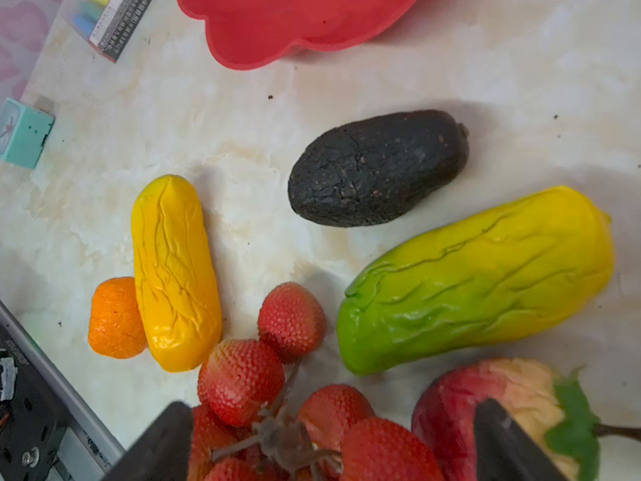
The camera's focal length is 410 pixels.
Suppose the dark avocado near x=369, y=169 and the orange near x=117, y=337 swapped spots. In the image, which side of the dark avocado near x=369, y=169 would the orange near x=117, y=337 then be on: left or right? Return JSON.
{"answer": "right"}
Would a rule saying the gripper must be to the left of the orange near x=117, y=337, in the camera's view, be satisfied? Return JSON.
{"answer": "no"}
